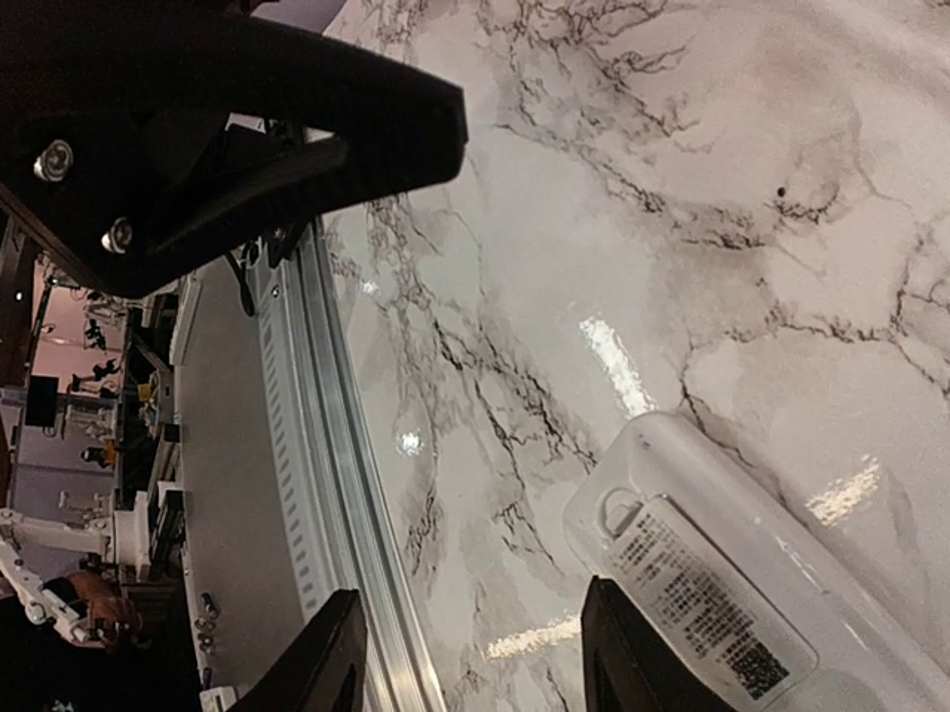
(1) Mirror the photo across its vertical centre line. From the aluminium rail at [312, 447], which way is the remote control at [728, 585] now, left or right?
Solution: left
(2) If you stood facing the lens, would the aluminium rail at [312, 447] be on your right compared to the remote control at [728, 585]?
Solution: yes
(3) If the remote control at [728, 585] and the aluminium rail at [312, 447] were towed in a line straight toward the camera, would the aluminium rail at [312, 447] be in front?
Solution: no
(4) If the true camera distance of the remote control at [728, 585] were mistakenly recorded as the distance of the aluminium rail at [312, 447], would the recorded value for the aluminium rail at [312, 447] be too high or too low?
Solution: too low
